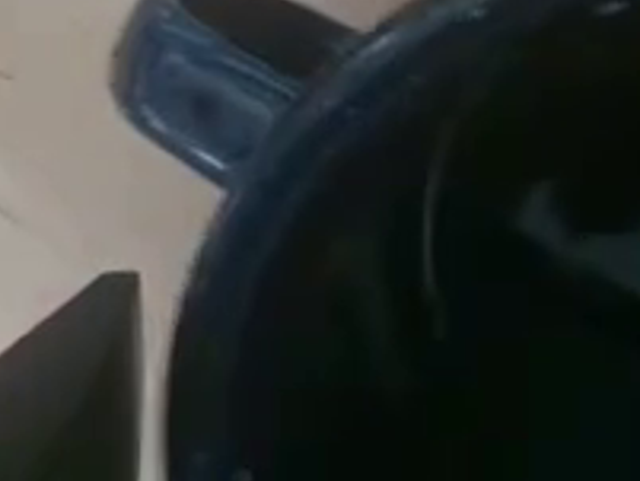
Find the distance between the spot at (x=68, y=192) and the camera. Report lengths in centimetres. Tell me briefly.
=> Maybe 19.5 cm.
Find the distance between the spot at (x=622, y=224) and the camera. Report lengths in centimetres. Tell me briefly.
=> Maybe 15.6 cm.
Find the distance between the spot at (x=498, y=399) and the camera. Report lengths in centimetres. Tell me briefly.
=> Maybe 9.6 cm.
Find the distance between the spot at (x=68, y=441) and the camera. Report lengths in centimetres. Tell me briefly.
=> Maybe 6.8 cm.
Find the distance between the spot at (x=87, y=383) and the camera. Report lengths in centimetres. Tell me briefly.
=> Maybe 7.6 cm.
